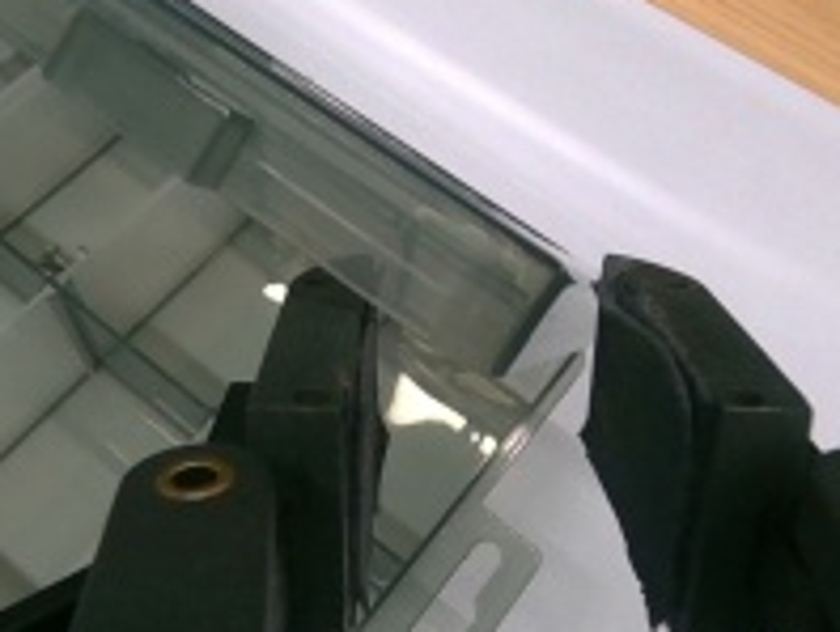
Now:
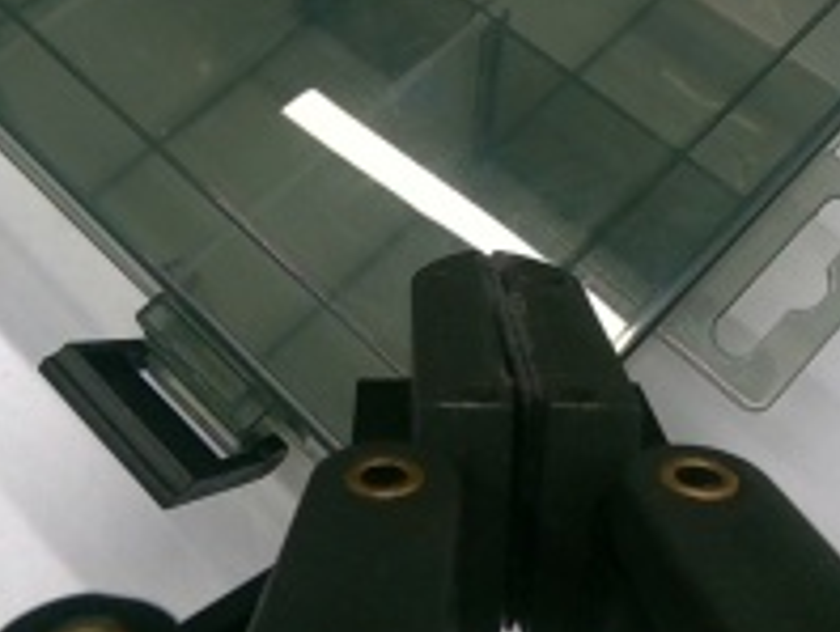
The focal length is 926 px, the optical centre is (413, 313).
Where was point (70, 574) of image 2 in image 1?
out of view
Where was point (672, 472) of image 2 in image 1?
on the gripper
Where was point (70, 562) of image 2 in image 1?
out of view
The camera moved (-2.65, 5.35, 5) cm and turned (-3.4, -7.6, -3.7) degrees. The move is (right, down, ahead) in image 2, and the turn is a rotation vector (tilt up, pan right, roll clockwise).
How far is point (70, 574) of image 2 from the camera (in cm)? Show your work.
Same point in image 1: out of view, so can't triangulate
Depth ≈ 14.9 cm
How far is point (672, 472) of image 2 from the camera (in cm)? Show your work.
Same point in image 1: it moves with the camera, so can't triangulate
Depth ≈ 7.2 cm
